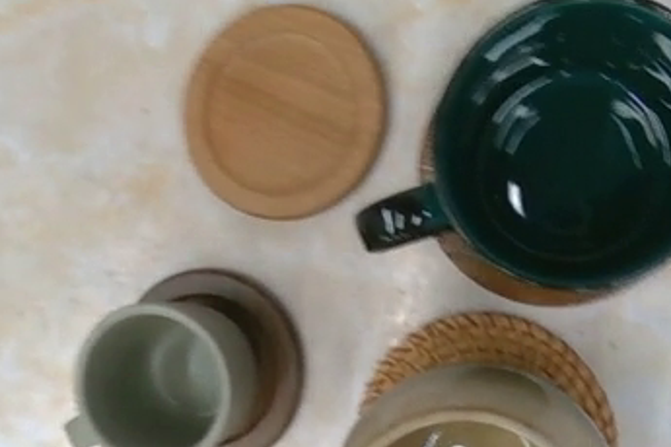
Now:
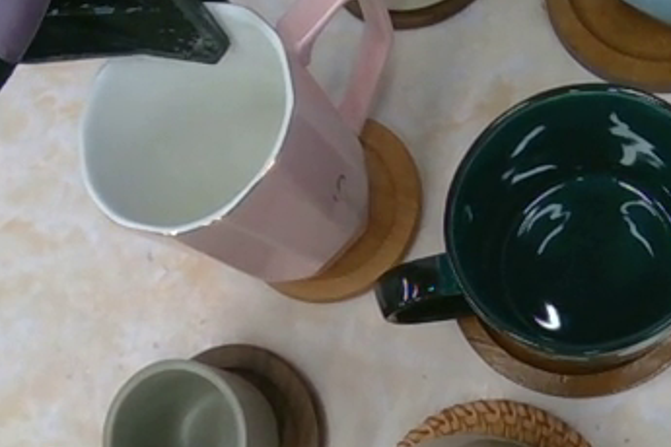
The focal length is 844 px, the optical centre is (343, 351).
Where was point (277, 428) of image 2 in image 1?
[255, 361]
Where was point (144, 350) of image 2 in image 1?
[99, 281]
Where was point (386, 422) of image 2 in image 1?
[365, 340]
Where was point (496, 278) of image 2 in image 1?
[477, 192]
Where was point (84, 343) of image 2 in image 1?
[30, 276]
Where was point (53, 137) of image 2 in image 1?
out of view
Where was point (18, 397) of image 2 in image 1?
out of view
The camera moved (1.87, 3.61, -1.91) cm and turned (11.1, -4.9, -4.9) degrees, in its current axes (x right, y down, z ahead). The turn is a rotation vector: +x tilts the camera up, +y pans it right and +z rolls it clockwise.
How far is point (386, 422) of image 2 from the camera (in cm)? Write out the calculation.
Same point in image 1: (365, 340)
Lens distortion: small
Corrected for the turn = (365, 340) rotated by (-11.1, 4.9, 4.9) degrees = (432, 511)
Disparity in y = 511 - 422 = 89 px
Pixels from centre = 511 - 351 = 160 px
Depth = (focal length × move down - pixels from centre × move ahead) / disparity = (844 × 3.61 - 160 × (-1.91)) / 89 = (3046.84 - (-305.6)) / 89 = 3352.44 / 89 = 37.7 cm
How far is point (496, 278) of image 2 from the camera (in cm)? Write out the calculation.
Same point in image 1: (477, 192)
Lens distortion: small
Corrected for the turn = (477, 192) rotated by (-11.1, 4.9, 4.9) degrees = (556, 371)
Disparity in y = 371 - 278 = 93 px
Pixels from centre = 371 - 351 = 20 px
Depth = (focal length × move down - pixels from centre × move ahead) / disparity = (844 × 3.61 - 20 × (-1.91)) / 93 = (3046.84 - (-38.2)) / 93 = 3085.04 / 93 = 33.2 cm
